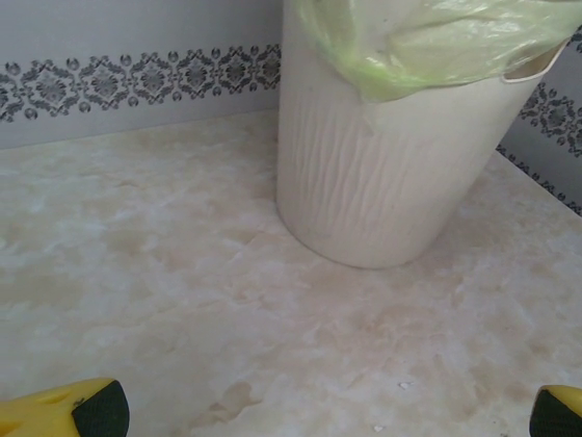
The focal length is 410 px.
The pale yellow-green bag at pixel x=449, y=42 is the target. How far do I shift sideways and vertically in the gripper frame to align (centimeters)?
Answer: 7.9 cm right, 7.9 cm up.
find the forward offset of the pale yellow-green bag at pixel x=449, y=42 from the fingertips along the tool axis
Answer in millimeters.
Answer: 233 mm.
